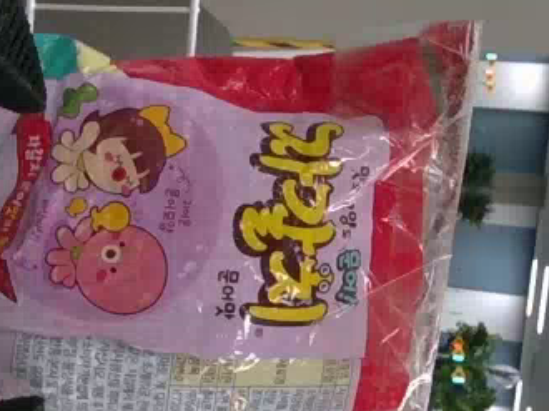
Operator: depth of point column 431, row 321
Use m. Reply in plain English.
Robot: From the lens, point column 431, row 321 is about 0.211 m away.
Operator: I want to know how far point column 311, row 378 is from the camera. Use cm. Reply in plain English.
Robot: In this image, the depth of point column 311, row 378 is roughly 19.8 cm.
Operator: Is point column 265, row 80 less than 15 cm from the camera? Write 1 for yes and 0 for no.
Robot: 0
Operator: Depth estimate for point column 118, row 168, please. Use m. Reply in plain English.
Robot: The distance between the lens and point column 118, row 168 is 0.194 m.
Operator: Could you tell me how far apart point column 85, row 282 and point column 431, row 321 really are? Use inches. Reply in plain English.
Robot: Point column 431, row 321 lies at a distance from point column 85, row 282 of about 4.3 in.
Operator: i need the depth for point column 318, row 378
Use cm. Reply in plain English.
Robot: Relative to the camera, point column 318, row 378 sits at a depth of 19.9 cm.
